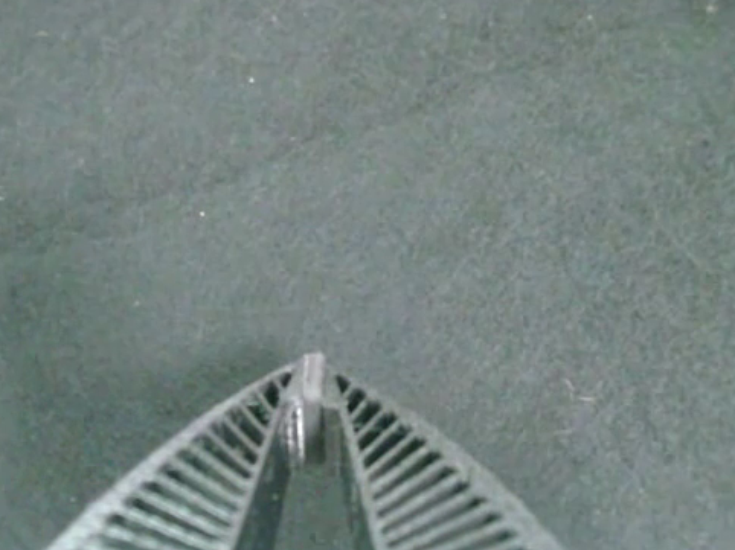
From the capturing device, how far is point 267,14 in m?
0.177

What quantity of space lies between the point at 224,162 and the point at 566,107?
0.080m

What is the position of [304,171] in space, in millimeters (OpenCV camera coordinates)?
(-15, -24, 161)

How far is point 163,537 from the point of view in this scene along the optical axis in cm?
8.7

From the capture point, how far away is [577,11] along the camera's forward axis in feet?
0.509

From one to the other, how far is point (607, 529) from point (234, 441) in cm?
7.0

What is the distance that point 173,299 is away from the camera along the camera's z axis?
161 mm

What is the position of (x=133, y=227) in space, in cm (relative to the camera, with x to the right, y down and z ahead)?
(-5.7, -1.1, 16.9)

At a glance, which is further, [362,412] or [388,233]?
[388,233]

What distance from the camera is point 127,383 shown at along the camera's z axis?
158 millimetres

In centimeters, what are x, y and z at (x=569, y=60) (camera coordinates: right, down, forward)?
(4.4, -4.7, 15.2)

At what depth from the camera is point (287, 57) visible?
0.171 m

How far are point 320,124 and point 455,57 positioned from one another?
3.5 centimetres

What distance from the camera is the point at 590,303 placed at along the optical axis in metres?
0.137

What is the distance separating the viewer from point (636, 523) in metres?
0.124

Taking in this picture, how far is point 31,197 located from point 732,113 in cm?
16.6

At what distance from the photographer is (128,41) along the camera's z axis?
0.186 metres

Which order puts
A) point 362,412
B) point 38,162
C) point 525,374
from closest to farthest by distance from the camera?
point 362,412 < point 525,374 < point 38,162

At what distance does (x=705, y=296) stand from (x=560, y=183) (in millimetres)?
36

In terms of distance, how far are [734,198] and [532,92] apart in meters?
0.047

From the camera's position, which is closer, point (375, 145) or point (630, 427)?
point (630, 427)

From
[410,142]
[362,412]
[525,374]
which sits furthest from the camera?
[410,142]
